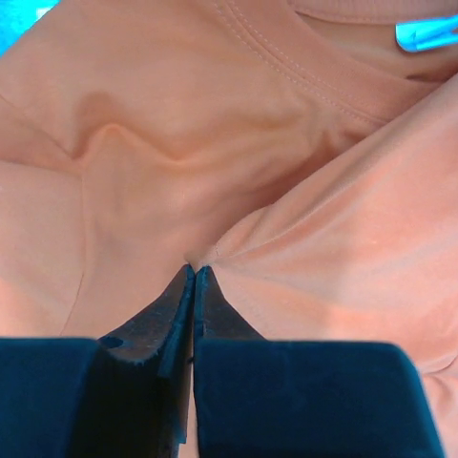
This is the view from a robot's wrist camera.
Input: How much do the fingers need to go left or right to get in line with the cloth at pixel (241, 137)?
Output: Right by 0.020m.
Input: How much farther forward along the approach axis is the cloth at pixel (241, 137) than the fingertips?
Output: 0.066m.
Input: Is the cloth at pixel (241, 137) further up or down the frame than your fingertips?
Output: Up.
